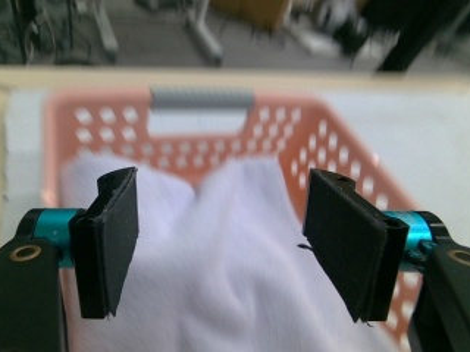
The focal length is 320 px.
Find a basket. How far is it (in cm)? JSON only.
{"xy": [94, 119], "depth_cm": 21.0}
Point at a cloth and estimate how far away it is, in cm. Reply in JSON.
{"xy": [265, 311], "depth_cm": 21.1}
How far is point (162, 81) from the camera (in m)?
0.413
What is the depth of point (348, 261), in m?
0.078
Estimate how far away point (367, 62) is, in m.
2.314
